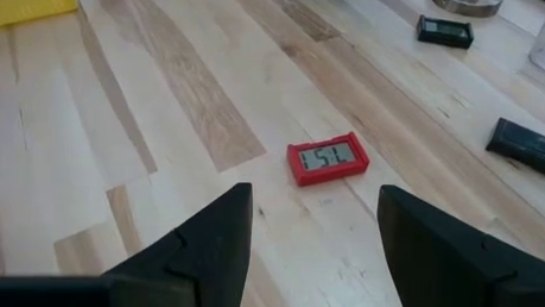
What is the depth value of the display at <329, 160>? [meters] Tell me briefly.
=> 0.319 metres, roughly.
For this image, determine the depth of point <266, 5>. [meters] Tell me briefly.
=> Estimated at 0.488 metres.
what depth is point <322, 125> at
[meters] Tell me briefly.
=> I'd say 0.360 metres.
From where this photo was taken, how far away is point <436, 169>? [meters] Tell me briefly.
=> About 0.333 metres.
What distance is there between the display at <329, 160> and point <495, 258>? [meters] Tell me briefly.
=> Looks like 0.255 metres.
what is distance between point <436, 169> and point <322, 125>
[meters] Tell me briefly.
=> I'd say 0.107 metres.
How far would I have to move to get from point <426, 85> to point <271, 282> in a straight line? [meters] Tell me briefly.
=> Looks like 0.267 metres.
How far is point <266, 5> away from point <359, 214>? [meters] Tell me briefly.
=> Looks like 0.311 metres.
